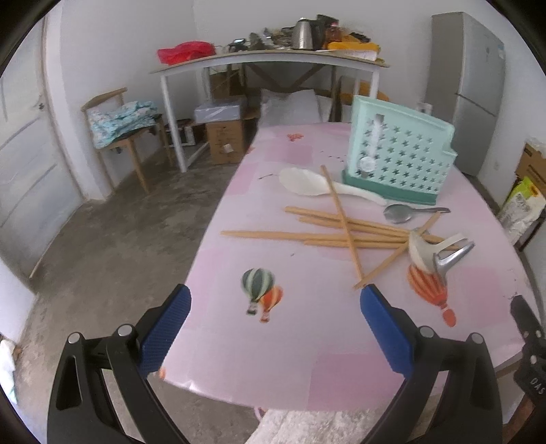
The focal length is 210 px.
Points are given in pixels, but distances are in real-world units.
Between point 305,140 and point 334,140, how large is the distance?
75 millimetres

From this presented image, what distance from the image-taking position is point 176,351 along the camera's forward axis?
152 mm

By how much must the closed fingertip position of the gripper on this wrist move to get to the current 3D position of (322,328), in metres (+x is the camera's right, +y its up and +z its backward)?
(0.044, -0.053, -0.039)

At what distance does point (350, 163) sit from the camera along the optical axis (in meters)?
0.289

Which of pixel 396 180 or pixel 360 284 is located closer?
pixel 360 284

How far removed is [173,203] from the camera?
41.59 inches

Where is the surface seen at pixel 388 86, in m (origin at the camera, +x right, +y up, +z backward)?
(1.161, 1.434, -1.499)

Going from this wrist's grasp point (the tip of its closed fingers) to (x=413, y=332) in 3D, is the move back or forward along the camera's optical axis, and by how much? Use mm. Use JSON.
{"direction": "back", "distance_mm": 70}

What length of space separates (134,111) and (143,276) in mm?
918

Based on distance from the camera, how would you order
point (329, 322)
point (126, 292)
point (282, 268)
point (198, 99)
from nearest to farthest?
point (329, 322) < point (282, 268) < point (126, 292) < point (198, 99)

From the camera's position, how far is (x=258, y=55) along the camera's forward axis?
0.699m

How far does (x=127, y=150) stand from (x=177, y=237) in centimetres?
97.3

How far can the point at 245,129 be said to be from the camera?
1.227 meters

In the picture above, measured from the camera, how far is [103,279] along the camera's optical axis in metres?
0.705

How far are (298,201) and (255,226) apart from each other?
0.076 metres

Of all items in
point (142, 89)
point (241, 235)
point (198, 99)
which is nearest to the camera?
point (241, 235)

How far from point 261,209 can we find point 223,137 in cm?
111.5

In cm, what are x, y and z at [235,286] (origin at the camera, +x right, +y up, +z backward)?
(-3.7, -5.6, -20.0)

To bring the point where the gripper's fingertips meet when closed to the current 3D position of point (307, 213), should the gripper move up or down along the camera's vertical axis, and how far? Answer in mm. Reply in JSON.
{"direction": "up", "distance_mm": 56}

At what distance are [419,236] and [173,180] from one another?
1334 mm

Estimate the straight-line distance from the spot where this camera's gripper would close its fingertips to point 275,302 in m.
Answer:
0.067

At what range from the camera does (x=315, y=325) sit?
0.563ft

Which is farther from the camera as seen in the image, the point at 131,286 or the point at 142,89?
the point at 142,89

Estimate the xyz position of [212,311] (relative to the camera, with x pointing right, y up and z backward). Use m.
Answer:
(-0.057, -0.077, -0.181)

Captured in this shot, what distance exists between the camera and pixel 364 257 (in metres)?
0.222

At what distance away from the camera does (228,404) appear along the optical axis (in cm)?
43.9
